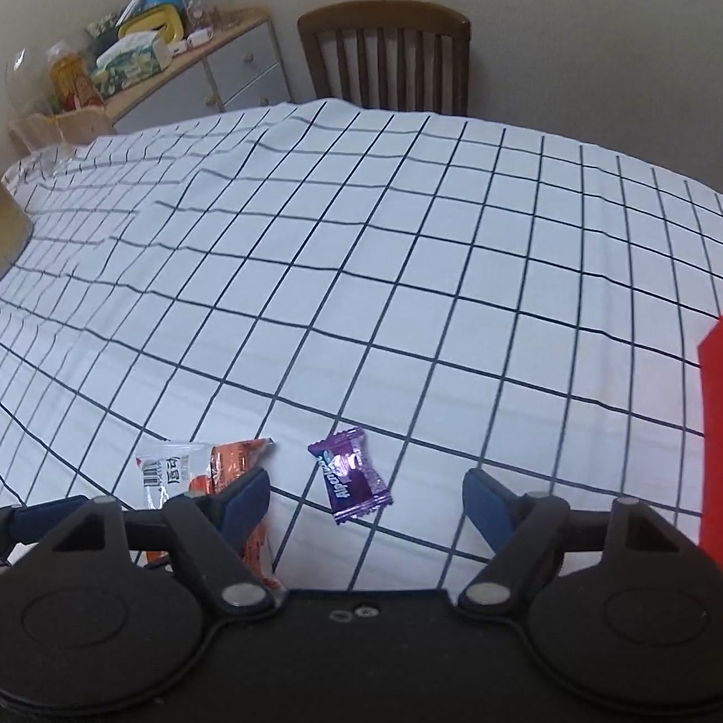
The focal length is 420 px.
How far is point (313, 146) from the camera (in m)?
0.35
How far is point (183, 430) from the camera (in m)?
0.23
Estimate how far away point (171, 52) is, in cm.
63.5
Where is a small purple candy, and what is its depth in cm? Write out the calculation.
Pixel: (356, 490)
Edges: (334, 434), (365, 514)
Size in pixels = sqrt((365 - 334)^2 + (514 - 434)^2) = 86 px
True size: about 4.3 cm
Distance from the camera = focal length * true size / size in pixels = 420 * 4.3 / 86 = 21.0 cm
